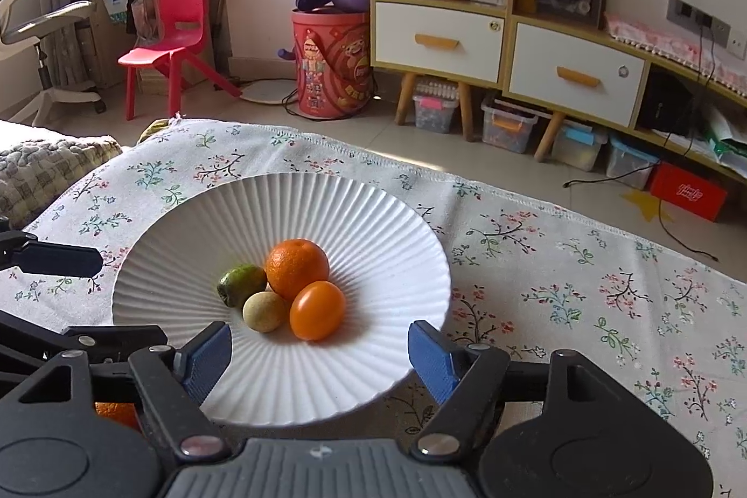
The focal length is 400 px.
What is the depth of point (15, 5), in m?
1.313
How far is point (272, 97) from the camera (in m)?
1.402
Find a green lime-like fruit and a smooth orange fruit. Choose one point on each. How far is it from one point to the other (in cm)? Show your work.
Green lime-like fruit: at (243, 281), depth: about 25.0 cm
Smooth orange fruit: at (297, 263), depth: about 24.5 cm
Gap across the image: about 3.6 cm
Depth gap = 25.0 - 24.5 = 0.5 cm
Straight-line distance = sqrt(gap across the image^2 + depth gap^2) = sqrt(3.6^2 + 0.5^2) = 3.6 cm
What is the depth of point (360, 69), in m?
1.190
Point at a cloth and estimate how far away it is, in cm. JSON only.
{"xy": [542, 278], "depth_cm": 28.0}
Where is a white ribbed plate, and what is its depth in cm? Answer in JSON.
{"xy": [386, 258], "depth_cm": 26.4}
